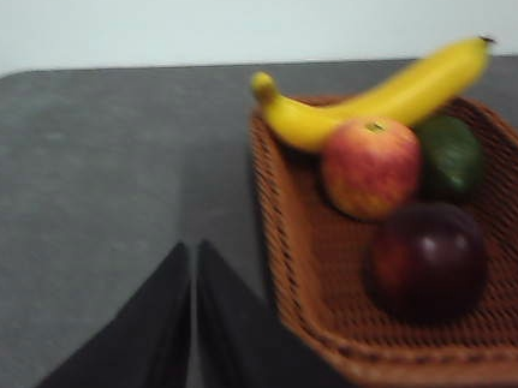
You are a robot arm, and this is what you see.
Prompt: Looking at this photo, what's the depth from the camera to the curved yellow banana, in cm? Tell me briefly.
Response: Maybe 44.1 centimeters.

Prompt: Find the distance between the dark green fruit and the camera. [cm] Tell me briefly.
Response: Around 39.2 centimeters.

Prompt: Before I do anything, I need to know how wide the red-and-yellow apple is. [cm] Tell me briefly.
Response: The red-and-yellow apple: about 6.8 centimeters.

